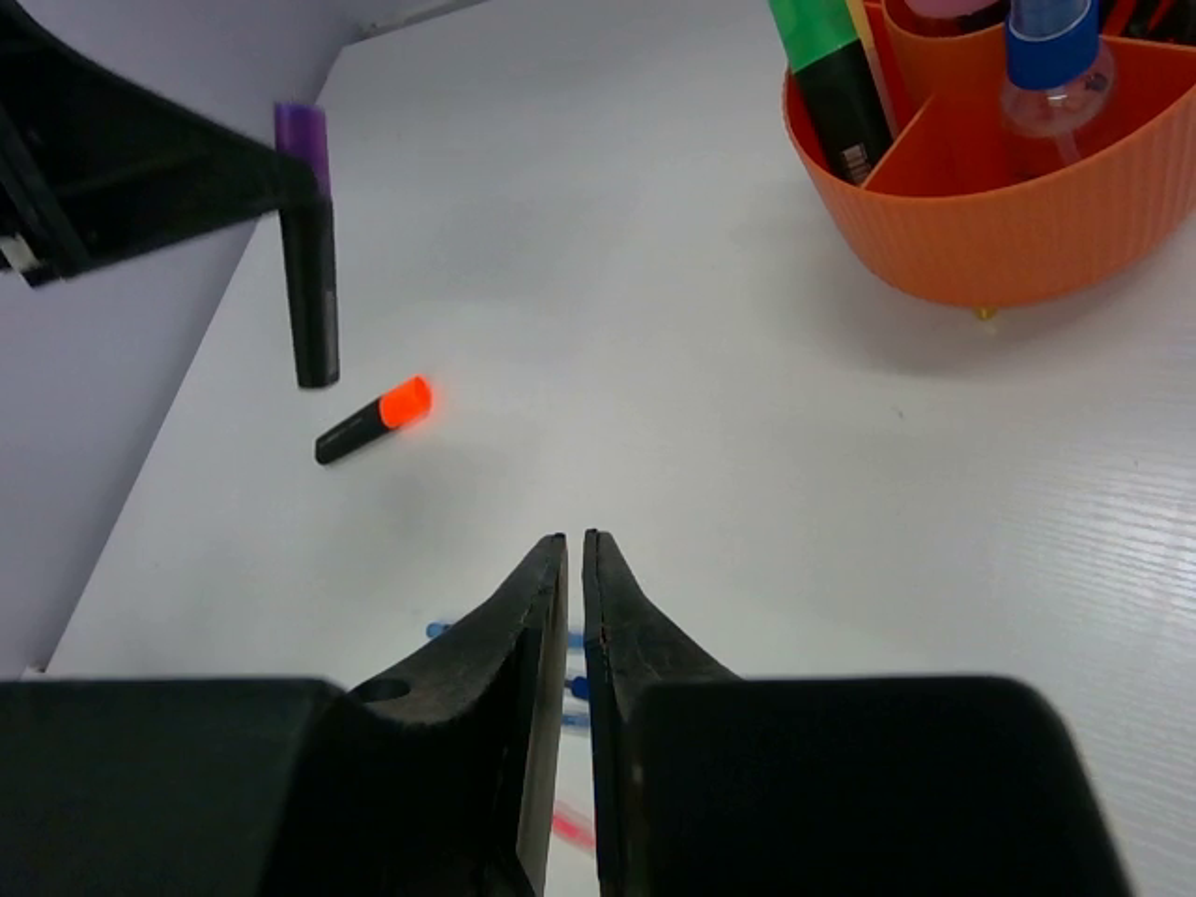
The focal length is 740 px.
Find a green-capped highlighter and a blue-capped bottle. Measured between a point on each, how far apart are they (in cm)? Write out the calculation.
Green-capped highlighter: pixel (828, 60), depth ~ 27.4 cm
Blue-capped bottle: pixel (1060, 73), depth ~ 21.2 cm
Difference in the image plane ~ 6.1 cm
Depth difference = 27.4 - 21.2 = 6.2 cm
Total distance = sqrt(difference in the image plane**2 + depth difference**2) = sqrt(6.1**2 + 6.2**2) = 8.7 cm
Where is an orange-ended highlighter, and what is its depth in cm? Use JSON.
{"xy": [397, 410], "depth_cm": 48.9}
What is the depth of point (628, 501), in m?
0.379
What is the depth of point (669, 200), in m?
0.440
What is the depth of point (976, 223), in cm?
24.7
